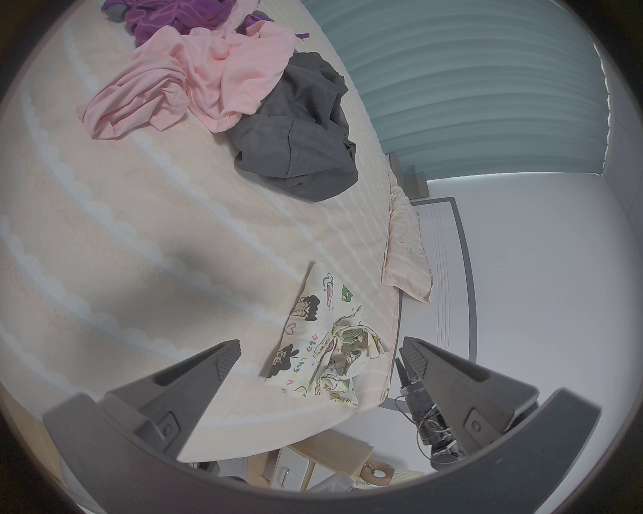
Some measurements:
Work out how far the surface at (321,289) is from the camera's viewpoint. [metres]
The depth is 0.272m.
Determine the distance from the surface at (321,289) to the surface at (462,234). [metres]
They're about 1.201m apart.
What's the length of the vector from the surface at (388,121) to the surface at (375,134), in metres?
Around 0.383m, point to point.
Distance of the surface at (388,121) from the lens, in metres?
The depth is 1.083m.
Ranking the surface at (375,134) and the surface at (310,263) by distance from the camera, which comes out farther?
The surface at (375,134) is deeper.
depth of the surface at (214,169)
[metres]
0.169m.
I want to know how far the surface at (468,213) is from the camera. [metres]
Roughly 1.029m from the viewpoint.
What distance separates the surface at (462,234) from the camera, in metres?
Estimated at 0.970m.
